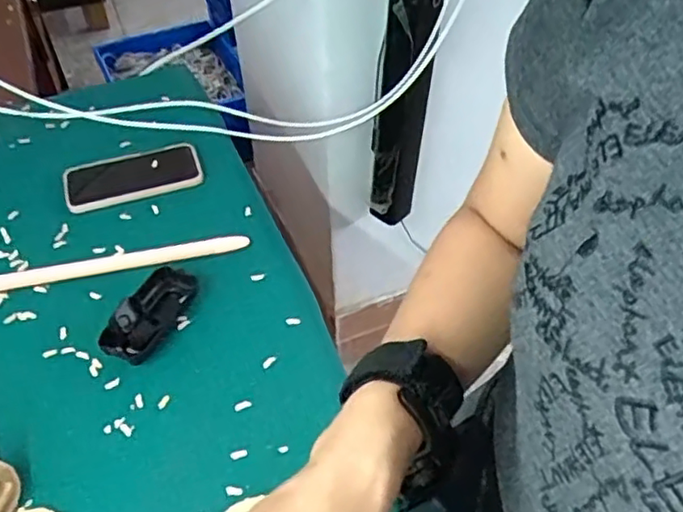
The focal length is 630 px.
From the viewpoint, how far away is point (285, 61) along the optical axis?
910mm

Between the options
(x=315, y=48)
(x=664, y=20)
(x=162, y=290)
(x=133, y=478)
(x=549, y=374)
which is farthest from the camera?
(x=315, y=48)

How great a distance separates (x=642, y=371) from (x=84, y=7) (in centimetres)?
241.1

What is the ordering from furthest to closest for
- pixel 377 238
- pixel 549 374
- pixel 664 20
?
pixel 377 238, pixel 549 374, pixel 664 20

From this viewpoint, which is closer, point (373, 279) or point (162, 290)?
point (162, 290)

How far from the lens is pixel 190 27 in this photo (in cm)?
206.3

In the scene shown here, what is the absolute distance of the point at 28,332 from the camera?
637 millimetres

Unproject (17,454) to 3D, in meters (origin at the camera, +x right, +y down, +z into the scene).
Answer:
(-0.279, 0.171, 0.544)

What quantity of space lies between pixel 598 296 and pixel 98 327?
53.9 cm

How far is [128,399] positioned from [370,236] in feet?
2.20

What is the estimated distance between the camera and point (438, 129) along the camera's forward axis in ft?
3.12

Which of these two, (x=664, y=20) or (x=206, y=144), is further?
(x=206, y=144)

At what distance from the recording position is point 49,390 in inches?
23.38

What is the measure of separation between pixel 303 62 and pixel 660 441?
2.706 ft

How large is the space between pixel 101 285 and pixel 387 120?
0.45m

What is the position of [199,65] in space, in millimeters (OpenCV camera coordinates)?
(-412, -553, 1829)

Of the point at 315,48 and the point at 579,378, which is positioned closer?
the point at 579,378

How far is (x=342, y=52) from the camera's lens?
0.86 m

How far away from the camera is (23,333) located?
637mm

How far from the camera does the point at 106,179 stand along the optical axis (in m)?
0.76

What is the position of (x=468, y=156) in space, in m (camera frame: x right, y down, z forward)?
(0.204, -0.160, 1.016)

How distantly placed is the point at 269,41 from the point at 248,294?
387 millimetres

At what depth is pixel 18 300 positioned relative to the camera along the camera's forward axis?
0.66m
